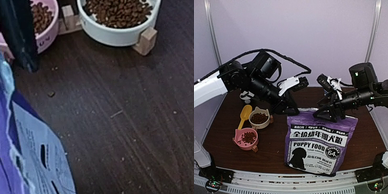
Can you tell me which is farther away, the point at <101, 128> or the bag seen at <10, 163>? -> the point at <101, 128>
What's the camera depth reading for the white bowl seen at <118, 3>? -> approx. 49.4 centimetres
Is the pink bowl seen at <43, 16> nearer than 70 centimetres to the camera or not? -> yep
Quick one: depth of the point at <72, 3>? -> approx. 54.2 centimetres
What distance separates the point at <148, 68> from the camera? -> approx. 48.4 centimetres
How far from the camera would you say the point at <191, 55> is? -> approx. 49.6 centimetres
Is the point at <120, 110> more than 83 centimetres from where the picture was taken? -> nope
